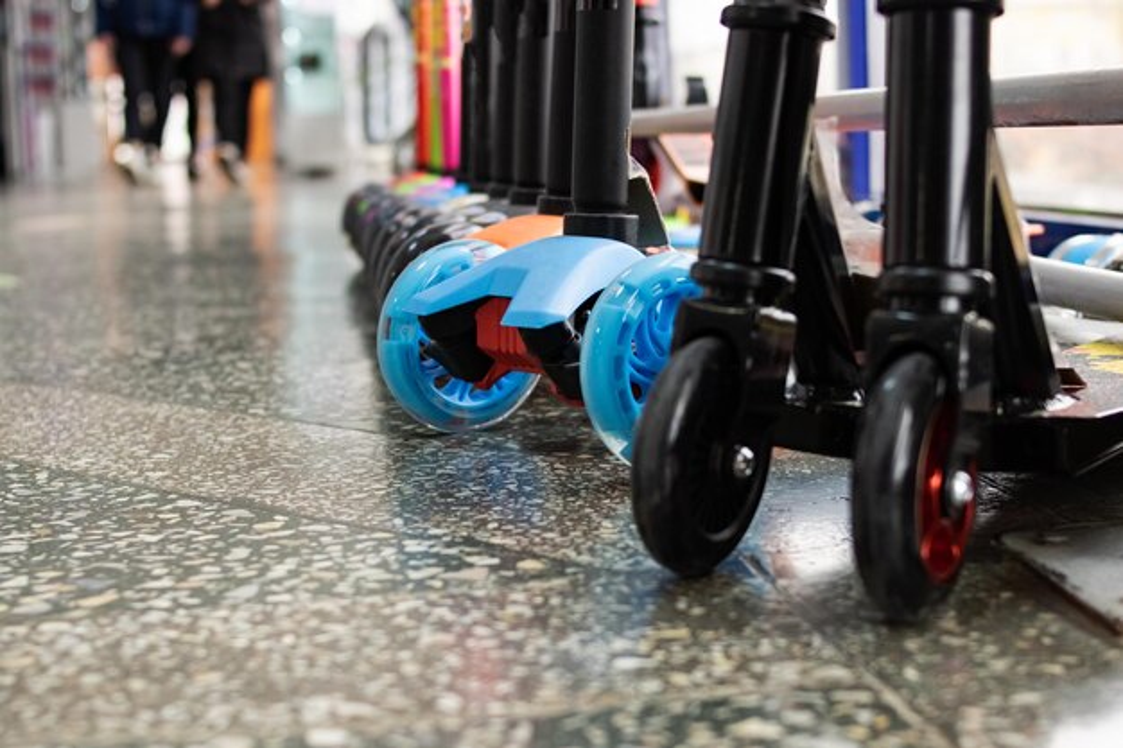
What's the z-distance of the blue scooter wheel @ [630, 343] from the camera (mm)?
The blue scooter wheel @ [630, 343] is at a depth of 1154 millimeters.
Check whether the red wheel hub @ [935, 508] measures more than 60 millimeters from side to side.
no
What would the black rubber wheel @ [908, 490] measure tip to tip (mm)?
Lengthwise, the black rubber wheel @ [908, 490] comes in at around 118 millimeters.
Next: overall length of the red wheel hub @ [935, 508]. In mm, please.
At full length, the red wheel hub @ [935, 508] measures close to 80 millimeters.
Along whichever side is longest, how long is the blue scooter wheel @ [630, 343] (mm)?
Lengthwise, the blue scooter wheel @ [630, 343] comes in at around 105 millimeters.
